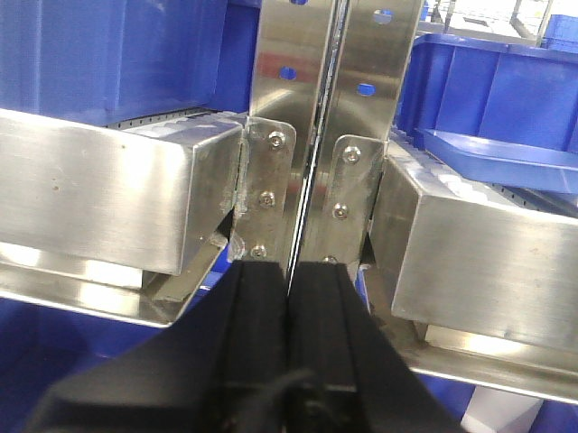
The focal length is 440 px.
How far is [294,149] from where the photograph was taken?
1.111ft

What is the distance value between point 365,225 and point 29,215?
0.778 feet

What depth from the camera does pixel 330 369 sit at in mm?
73

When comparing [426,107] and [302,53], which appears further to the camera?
[426,107]

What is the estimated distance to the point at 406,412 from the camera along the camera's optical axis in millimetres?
62

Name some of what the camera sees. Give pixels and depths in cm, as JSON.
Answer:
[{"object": "paired steel uprights", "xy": [330, 136], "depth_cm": 33.7}]

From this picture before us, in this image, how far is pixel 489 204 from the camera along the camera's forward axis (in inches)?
8.52

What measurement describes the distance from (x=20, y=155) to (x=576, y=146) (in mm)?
707

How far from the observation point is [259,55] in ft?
1.068

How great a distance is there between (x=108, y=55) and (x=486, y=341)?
1.103 feet

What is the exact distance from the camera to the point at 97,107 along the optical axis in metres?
0.359

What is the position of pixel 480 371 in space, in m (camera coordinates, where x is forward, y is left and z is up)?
(0.255, -0.115, -0.100)

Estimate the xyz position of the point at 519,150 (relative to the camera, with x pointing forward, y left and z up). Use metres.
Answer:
(0.511, -0.274, 0.053)

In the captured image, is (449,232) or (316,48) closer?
(449,232)

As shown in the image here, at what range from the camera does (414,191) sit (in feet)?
0.736

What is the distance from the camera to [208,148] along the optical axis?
0.754ft

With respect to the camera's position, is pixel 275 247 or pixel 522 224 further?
pixel 275 247

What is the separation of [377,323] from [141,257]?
6.00 inches
